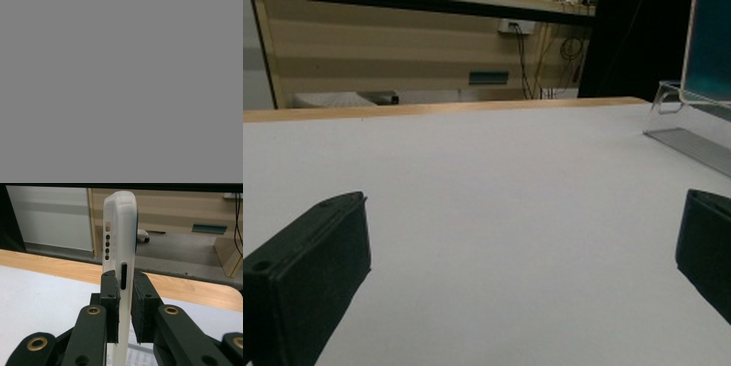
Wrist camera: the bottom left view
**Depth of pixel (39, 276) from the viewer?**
0.36 metres

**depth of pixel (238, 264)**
1.33 metres

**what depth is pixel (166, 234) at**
2.06 metres

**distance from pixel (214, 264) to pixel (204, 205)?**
0.63 metres

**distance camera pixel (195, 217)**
1.19 metres

